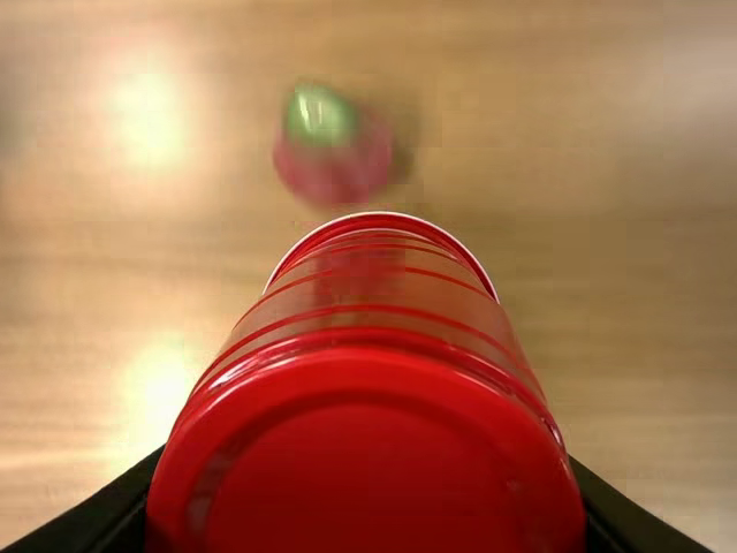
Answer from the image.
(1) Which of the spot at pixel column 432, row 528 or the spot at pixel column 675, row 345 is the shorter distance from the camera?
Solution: It looks like the spot at pixel column 432, row 528 is nearer.
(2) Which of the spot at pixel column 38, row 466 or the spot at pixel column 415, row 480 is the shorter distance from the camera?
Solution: It looks like the spot at pixel column 415, row 480 is nearer.
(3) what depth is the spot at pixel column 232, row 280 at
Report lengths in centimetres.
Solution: The spot at pixel column 232, row 280 sits about 26.5 centimeters away.
